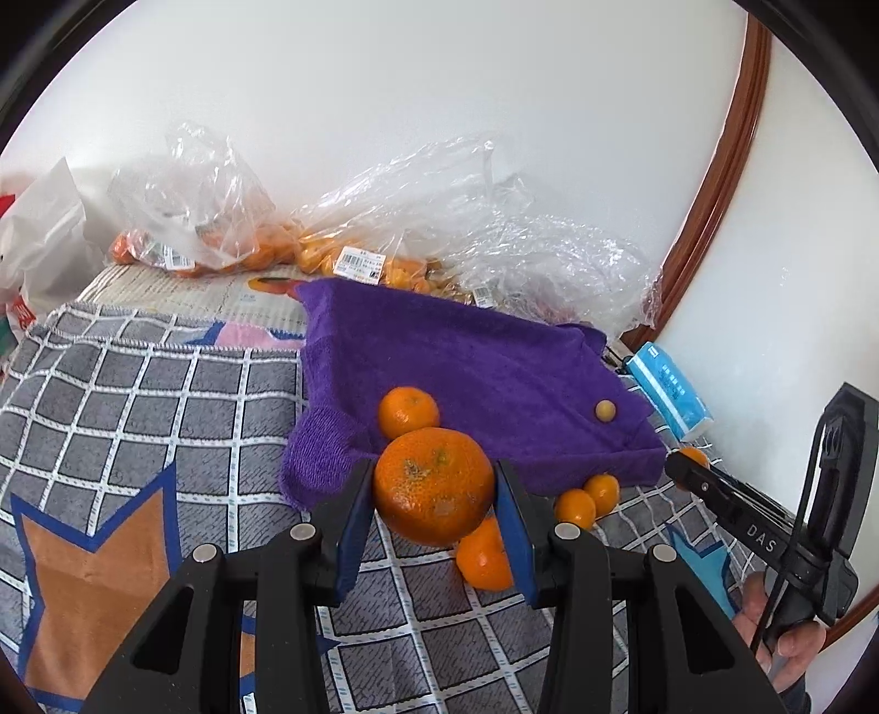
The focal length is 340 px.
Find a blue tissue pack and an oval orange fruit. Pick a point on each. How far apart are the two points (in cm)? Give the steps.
Blue tissue pack: at (657, 375), depth: about 42.9 cm
Oval orange fruit: at (434, 477), depth: about 9.8 cm
Offset in the image plane: about 33.8 cm
Depth offset = 42.9 - 9.8 = 33.1 cm
Distance = sqrt(offset in the image plane^2 + depth offset^2) = sqrt(33.8^2 + 33.1^2) = 47.3 cm
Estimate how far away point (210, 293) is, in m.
0.268
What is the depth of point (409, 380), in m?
0.278
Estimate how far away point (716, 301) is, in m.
0.518
